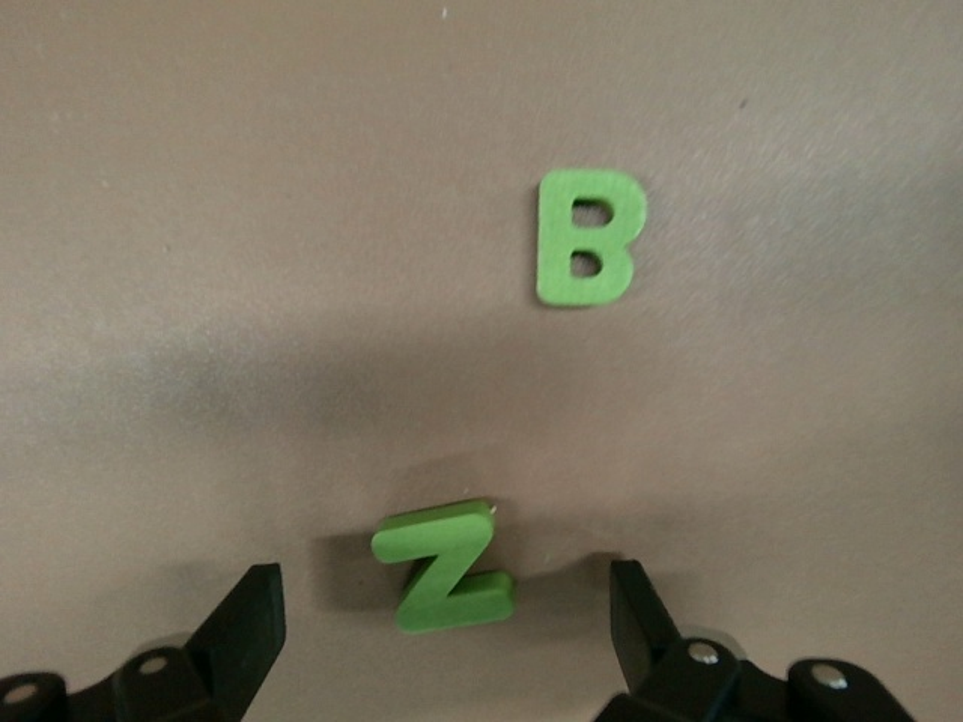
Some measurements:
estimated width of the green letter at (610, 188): 0.022 m
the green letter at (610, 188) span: 0.031 m
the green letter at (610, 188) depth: 0.134 m
